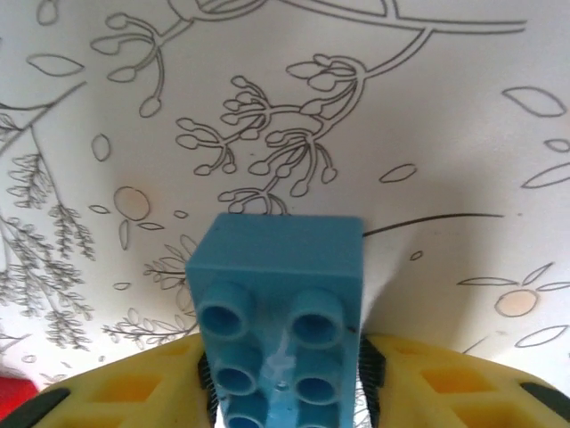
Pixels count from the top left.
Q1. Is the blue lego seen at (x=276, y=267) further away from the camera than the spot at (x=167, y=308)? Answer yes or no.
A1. No.

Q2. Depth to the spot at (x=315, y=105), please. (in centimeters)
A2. 6.3

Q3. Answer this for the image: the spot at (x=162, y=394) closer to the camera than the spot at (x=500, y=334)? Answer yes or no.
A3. Yes.

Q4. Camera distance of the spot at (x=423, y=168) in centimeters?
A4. 6.5

